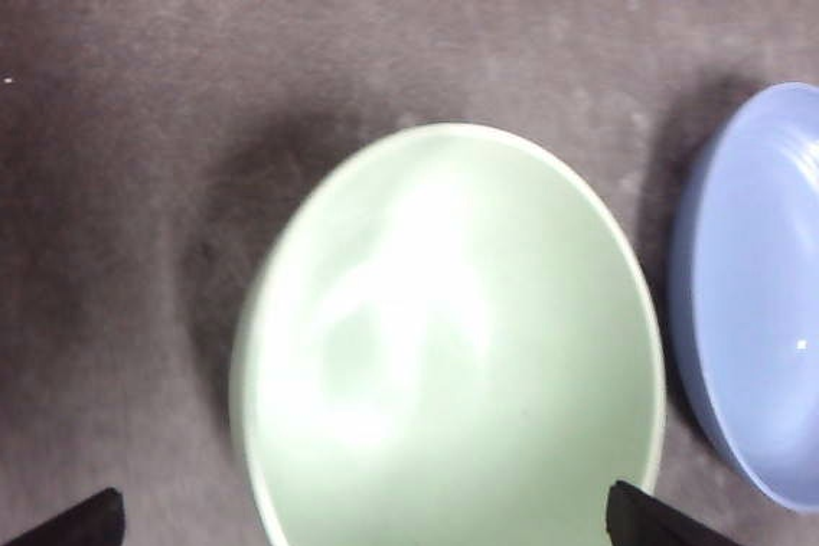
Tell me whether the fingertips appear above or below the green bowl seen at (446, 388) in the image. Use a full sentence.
In the image, the fingertips are below the green bowl seen at (446, 388).
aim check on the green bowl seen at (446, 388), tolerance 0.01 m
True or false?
False
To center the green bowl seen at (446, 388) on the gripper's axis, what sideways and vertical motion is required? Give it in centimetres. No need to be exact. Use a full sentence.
In the end effector's frame, pointing the fingers straight at the green bowl seen at (446, 388) calls for a shift of 3 cm to the right and 2 cm down.
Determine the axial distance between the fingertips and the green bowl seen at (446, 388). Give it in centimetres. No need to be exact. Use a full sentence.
Projected onto the approach axis, the distance from the fingertips to the green bowl seen at (446, 388) comes to 10 cm.
